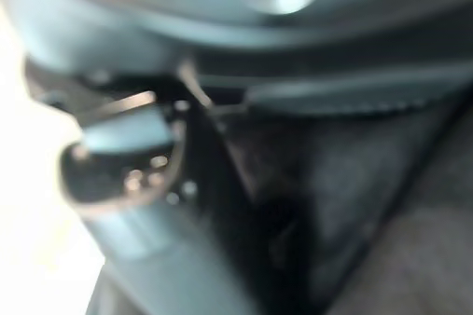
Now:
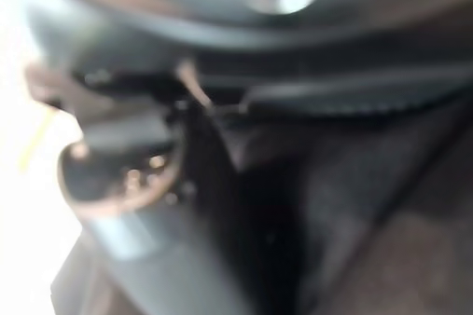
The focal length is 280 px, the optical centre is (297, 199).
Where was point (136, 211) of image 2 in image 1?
moved
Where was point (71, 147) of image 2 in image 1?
on the gripper
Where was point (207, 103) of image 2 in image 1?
on the gripper
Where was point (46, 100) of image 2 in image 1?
on the gripper
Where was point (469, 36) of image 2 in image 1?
on the gripper
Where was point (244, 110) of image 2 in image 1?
on the gripper
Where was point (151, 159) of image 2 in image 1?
moved
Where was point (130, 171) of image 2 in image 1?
moved
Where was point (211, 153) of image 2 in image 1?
on the gripper
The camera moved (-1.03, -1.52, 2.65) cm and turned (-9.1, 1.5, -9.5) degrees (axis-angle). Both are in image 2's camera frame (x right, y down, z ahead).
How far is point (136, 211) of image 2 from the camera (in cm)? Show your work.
In image 1: it moved, so can't triangulate
Estimated depth ≈ 6.5 cm
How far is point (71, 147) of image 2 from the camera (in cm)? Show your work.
In image 1: it moves with the camera, so can't triangulate
Estimated depth ≈ 6.7 cm
